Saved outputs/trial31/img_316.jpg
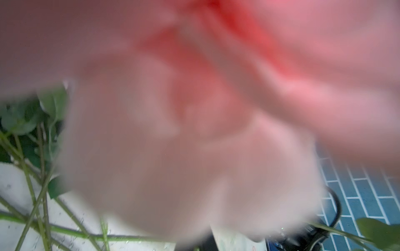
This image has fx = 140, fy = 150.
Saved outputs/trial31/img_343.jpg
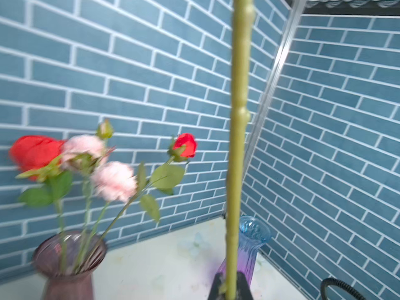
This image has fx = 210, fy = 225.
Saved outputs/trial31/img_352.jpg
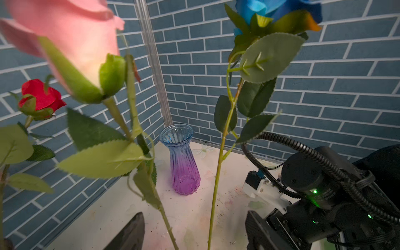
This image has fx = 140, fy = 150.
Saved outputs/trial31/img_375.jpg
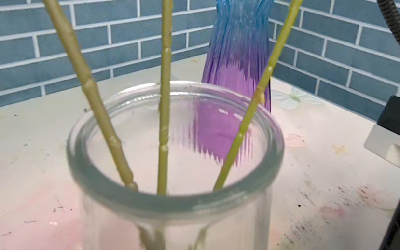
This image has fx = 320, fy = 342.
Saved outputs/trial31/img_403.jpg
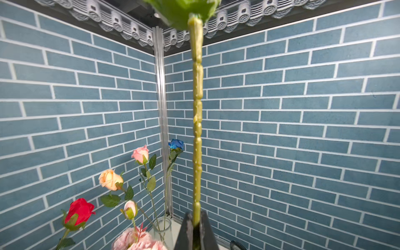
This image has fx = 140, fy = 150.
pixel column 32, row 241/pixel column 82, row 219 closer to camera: Pixel column 82, row 219.
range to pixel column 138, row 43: 605 millimeters.
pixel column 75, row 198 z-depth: 466 millimeters.
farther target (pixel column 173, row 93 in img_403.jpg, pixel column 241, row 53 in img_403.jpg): Pixel column 173, row 93 in img_403.jpg.
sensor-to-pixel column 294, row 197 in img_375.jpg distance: 370 millimeters.
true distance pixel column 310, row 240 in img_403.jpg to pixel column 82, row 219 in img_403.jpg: 741 millimeters.
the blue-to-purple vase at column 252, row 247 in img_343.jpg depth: 508 millimeters.
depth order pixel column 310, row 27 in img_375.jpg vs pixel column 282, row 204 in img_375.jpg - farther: Pixel column 310, row 27 in img_375.jpg.
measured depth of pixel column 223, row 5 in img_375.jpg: 357 millimeters.
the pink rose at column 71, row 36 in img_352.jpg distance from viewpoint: 75 millimeters.
